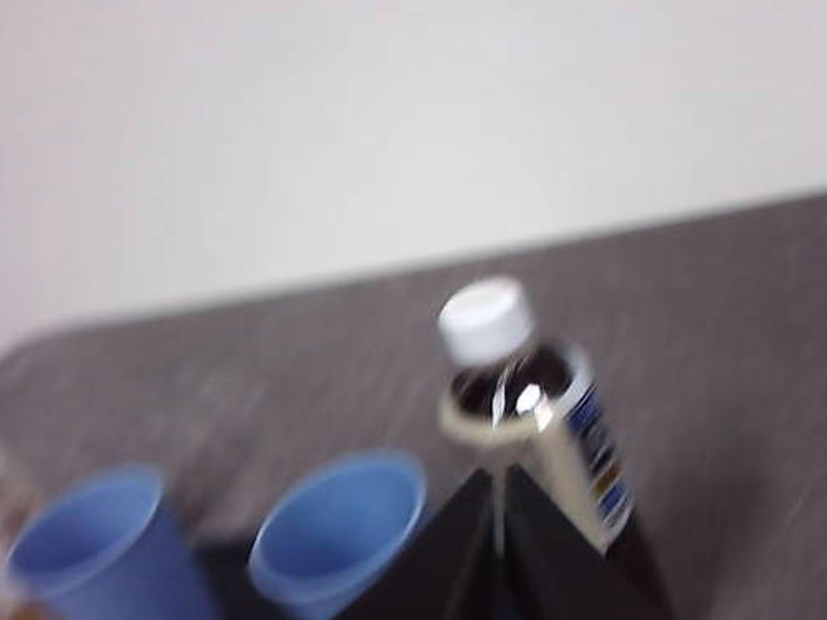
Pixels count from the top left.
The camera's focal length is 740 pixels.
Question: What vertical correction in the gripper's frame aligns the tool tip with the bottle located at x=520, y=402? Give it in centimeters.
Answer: In the tool frame, the vertical correction needed to align with the bottle located at x=520, y=402 is 5 centimeters down.

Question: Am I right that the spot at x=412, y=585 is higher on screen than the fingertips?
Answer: No.

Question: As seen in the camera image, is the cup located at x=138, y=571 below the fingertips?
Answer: Yes.

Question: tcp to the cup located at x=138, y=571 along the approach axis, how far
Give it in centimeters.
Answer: Something like 20 centimeters.

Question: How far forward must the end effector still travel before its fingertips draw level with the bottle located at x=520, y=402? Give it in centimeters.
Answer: About 13 centimeters, forward only.

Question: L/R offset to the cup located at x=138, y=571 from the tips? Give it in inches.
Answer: Roughly 7 inches to the left for the cup located at x=138, y=571.

